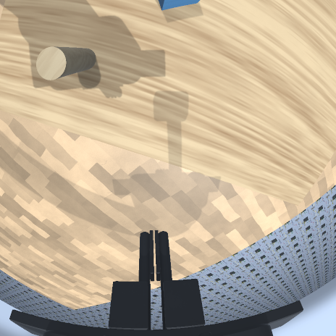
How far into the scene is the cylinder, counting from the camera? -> It's about 118 millimetres away.
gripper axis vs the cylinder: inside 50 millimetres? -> no
